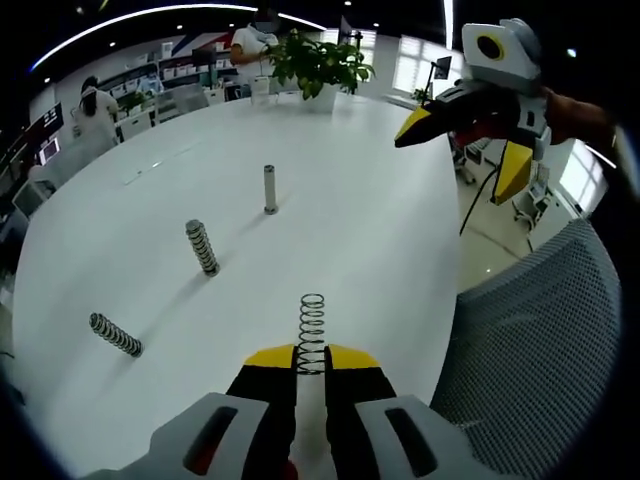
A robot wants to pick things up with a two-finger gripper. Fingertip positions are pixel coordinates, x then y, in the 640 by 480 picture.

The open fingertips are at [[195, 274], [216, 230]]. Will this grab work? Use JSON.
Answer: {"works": true}

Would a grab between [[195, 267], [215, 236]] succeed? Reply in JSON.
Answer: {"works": true}

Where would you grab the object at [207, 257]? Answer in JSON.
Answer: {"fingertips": [[184, 259], [222, 241]]}

